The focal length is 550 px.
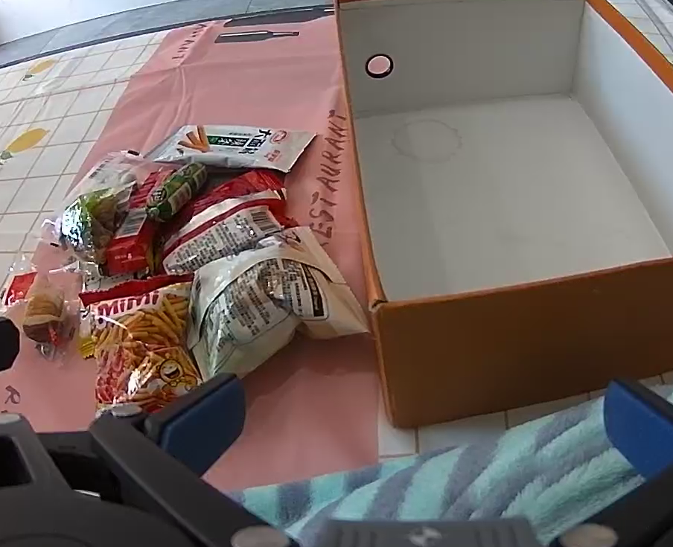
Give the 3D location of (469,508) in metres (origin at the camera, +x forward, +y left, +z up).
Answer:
(0.181, -0.044, -0.084)

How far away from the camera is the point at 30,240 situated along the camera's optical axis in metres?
0.432

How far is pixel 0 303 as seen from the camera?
39.1cm

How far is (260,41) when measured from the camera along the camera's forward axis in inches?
23.07

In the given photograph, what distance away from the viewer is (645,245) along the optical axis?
349 mm

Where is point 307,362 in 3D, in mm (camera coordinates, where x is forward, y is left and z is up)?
(327, 18, -52)

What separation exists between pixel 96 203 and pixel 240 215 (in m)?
0.105

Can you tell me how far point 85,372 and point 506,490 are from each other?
27.8 centimetres

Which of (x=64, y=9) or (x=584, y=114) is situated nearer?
(x=584, y=114)

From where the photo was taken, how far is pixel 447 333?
226 mm

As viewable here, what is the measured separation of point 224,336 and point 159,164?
8.90 inches

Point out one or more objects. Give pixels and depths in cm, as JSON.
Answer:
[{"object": "orange box", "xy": [577, 320], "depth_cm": 23.0}]

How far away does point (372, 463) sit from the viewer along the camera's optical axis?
0.934ft

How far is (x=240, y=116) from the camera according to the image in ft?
1.631

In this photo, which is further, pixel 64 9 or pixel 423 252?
pixel 64 9

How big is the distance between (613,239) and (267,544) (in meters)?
0.364

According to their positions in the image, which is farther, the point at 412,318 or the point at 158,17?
the point at 158,17

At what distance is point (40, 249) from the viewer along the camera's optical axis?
423 mm
